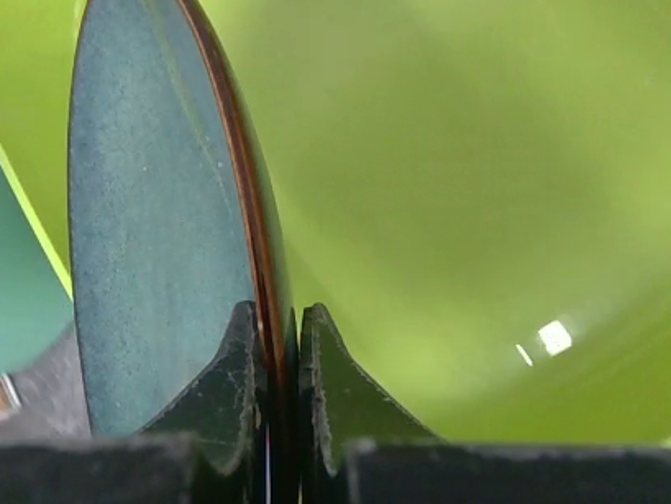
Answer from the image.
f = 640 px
**Distance of the spot at (187, 61) from camera < 200 mm?
A) Yes
B) No**
A)

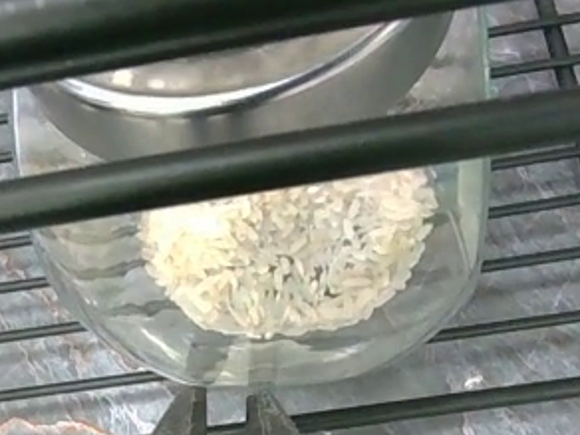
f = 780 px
**Distance of the spot at (453, 410) from camera < 300 mm?
A) Yes
B) No**
A)

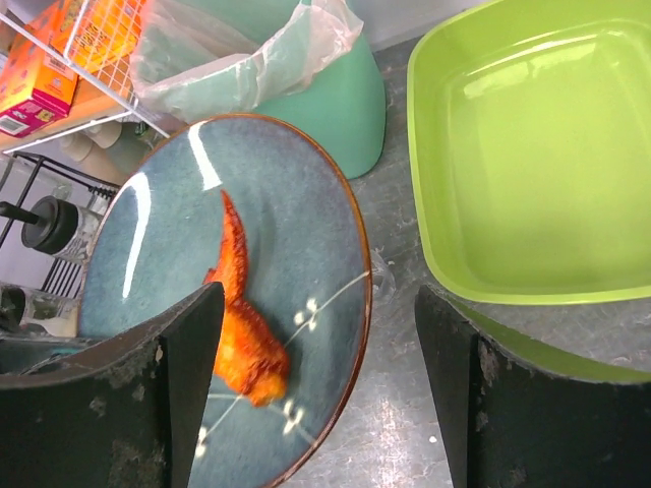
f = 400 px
**Distance of the spot at (567, 378) from camera < 100 mm?
A) Yes
B) No**
A)

